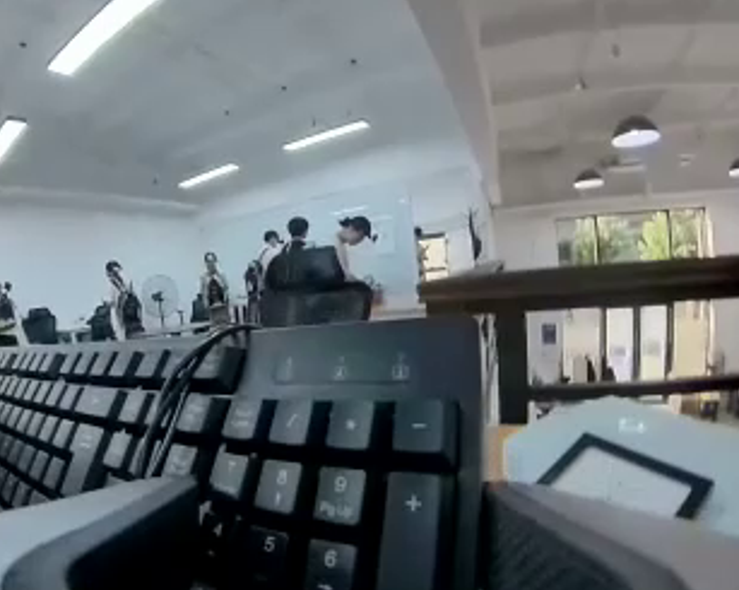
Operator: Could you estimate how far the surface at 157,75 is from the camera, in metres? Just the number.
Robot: 3.37
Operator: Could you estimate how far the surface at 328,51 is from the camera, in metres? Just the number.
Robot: 3.72
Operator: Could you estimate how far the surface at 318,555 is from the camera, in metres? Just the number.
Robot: 0.09
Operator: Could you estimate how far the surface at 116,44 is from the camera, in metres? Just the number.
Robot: 2.65
